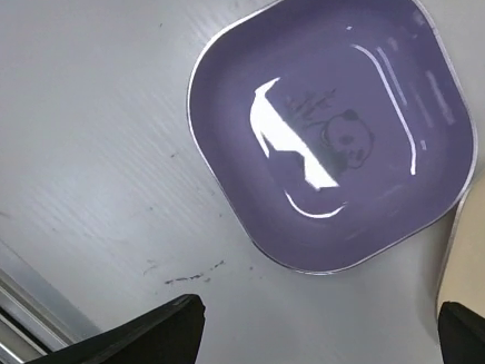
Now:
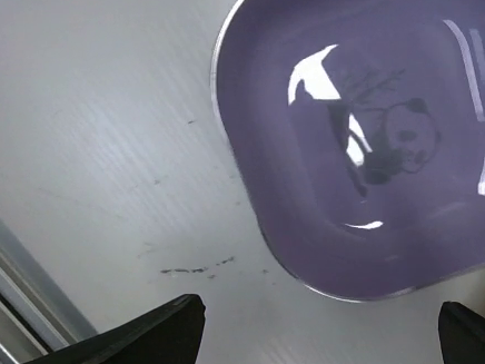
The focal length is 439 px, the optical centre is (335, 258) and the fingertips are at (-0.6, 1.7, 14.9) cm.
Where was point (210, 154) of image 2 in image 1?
[192, 179]
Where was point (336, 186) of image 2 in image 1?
[298, 187]
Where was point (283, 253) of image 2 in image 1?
[264, 245]
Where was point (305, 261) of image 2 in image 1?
[283, 249]
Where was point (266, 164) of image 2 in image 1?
[239, 178]
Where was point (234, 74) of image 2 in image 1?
[203, 110]
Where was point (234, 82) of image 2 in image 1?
[204, 117]
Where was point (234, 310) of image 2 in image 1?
[229, 304]
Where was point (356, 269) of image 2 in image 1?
[325, 251]
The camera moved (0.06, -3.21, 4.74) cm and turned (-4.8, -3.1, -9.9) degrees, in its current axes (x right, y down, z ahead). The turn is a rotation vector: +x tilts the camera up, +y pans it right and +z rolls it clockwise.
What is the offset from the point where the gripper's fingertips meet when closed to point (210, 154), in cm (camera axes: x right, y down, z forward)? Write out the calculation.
Same point in image 1: (192, 179)
Lens distortion: small
With the camera's turn undone = (192, 179) rotated by (4.8, 3.1, 9.9) degrees = (234, 120)
Disparity in y = 120 - 154 = -34 px
Pixels from centre = 120 - 258 = -138 px
Depth = (focal length * move down - pixels from centre * move ahead) / disparity = (439 * (-3.21) - (-138) * 4.74) / (-34) = (-1409.19 - (-654.12)) / (-34) = -755.07 / (-34) = 22.2 cm
Right of the camera = (x - centre x) * depth / focal length = (210 - 335) * 22.2 / 439 = -6.3 cm
Down from the camera = (y - centre y) * depth / focal length = (154 - 258) * 22.2 / 439 = -5.3 cm
From the fingertips = (right, down, depth) - fingertips = (-6.3, -5.3, 22.2) - (-0.6, 1.7, 14.9) = (-5.7, -7.0, 7.3) cm
Between the fingers? no
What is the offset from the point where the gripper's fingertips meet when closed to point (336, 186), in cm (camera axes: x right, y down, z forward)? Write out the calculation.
Same point in image 1: (298, 187)
Lens distortion: small
With the camera's turn undone = (298, 187) rotated by (4.8, 3.1, 9.9) degrees = (337, 146)
Disparity in y = 146 - 186 = -40 px
Pixels from centre = 146 - 258 = -112 px
Depth = (focal length * move down - pixels from centre * move ahead) / disparity = (439 * (-3.21) - (-112) * 4.74) / (-40) = (-1409.19 - (-530.88)) / (-40) = -878.31 / (-40) = 22.0 cm
Right of the camera = (x - centre x) * depth / focal length = (336 - 335) * 22.0 / 439 = 0.1 cm
Down from the camera = (y - centre y) * depth / focal length = (186 - 258) * 22.0 / 439 = -3.6 cm
From the fingertips = (right, down, depth) - fingertips = (0.1, -3.6, 22.0) - (-0.6, 1.7, 14.9) = (0.7, -5.3, 7.1) cm
Between the fingers? no
